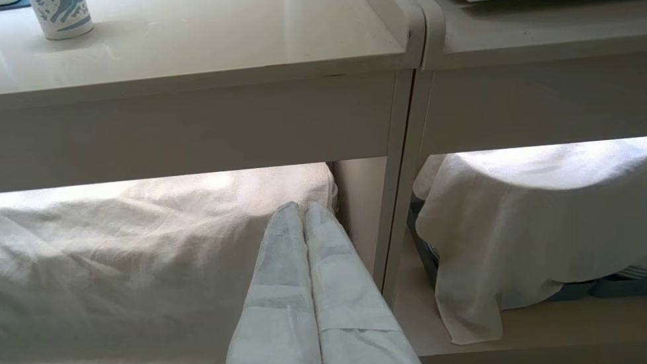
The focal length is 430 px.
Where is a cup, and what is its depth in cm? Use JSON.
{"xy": [57, 20], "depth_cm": 44.8}
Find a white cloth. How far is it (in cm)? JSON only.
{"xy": [77, 282], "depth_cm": 69.9}
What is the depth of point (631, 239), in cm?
65.6
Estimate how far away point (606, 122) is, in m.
0.414
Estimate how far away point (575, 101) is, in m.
0.395
